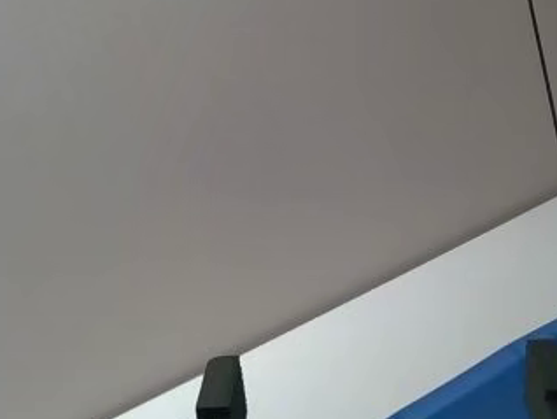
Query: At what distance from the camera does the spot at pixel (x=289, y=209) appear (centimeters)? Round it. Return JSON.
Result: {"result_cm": 59}
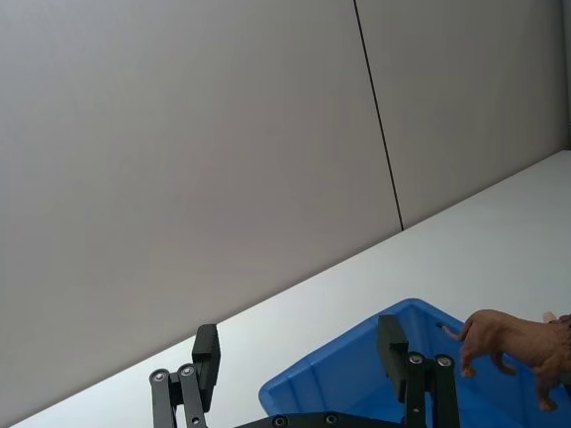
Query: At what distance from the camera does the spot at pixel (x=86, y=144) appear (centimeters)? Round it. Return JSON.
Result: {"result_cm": 48}
